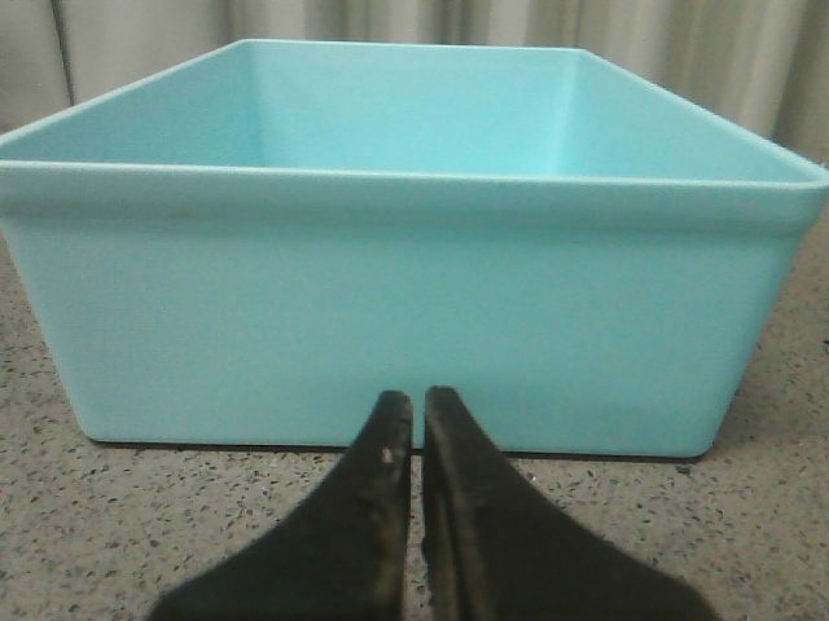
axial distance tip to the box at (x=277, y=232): 79 millimeters
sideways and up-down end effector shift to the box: left 38 millimeters; up 22 millimeters
